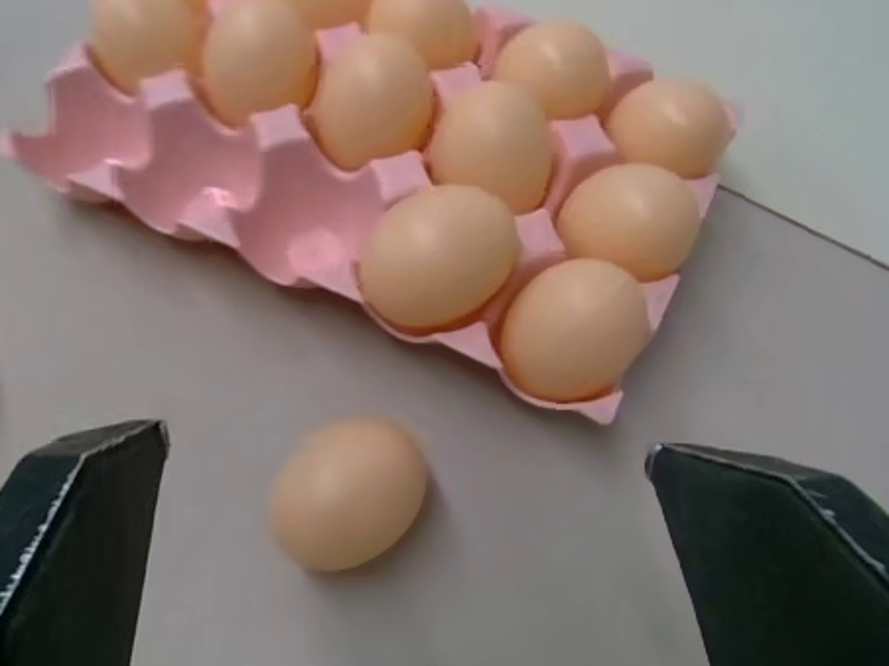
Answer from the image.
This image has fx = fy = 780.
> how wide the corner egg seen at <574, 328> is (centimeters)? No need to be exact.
4 cm.
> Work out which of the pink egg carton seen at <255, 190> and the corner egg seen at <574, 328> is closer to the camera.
The corner egg.
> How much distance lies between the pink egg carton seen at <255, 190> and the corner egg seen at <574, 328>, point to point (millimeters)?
117 mm.
